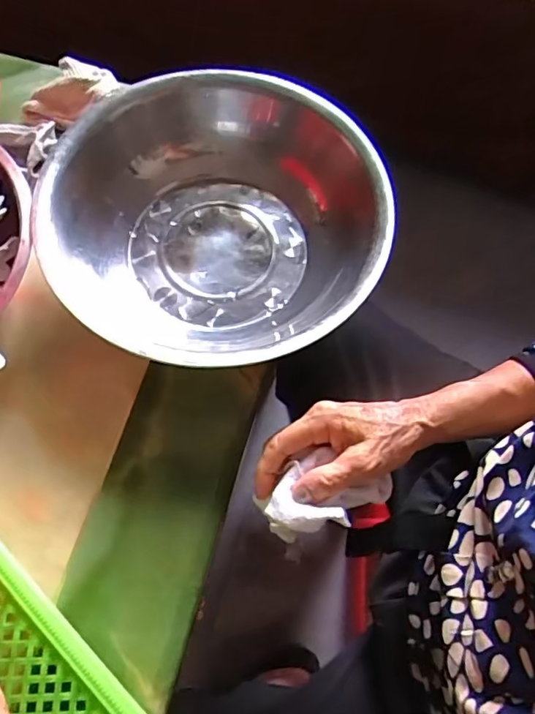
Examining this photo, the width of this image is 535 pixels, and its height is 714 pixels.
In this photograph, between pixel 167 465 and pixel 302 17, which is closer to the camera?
pixel 167 465

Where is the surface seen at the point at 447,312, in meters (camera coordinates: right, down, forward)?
(0.397, -0.098, 1.201)

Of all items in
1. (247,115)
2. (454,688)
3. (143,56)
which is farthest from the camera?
(143,56)

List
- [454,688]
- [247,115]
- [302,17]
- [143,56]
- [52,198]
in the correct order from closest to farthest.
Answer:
[454,688]
[52,198]
[247,115]
[302,17]
[143,56]

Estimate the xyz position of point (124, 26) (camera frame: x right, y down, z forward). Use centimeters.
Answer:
(-30.8, -71.1, 117.4)

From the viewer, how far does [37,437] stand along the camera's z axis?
0.435 meters

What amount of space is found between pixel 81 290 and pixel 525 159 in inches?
40.46

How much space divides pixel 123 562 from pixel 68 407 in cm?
13.2

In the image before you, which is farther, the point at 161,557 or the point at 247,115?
the point at 247,115

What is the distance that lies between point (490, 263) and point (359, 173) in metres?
0.828

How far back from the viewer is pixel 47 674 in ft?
1.209

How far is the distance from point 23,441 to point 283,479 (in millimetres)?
212

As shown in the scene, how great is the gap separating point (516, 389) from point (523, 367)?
0.025 meters

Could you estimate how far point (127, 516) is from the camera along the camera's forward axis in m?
0.416

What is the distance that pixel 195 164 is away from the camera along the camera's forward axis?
507 mm

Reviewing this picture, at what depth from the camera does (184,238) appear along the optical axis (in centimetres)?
50.1

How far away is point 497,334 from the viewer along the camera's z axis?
1.212 m

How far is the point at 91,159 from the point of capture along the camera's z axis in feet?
1.540

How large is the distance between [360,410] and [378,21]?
795mm

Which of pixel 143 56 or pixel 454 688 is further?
pixel 143 56

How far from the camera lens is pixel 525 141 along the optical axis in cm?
110.4

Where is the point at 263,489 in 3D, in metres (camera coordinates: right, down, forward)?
(-0.003, 0.095, 0.393)

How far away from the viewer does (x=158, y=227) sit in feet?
1.666
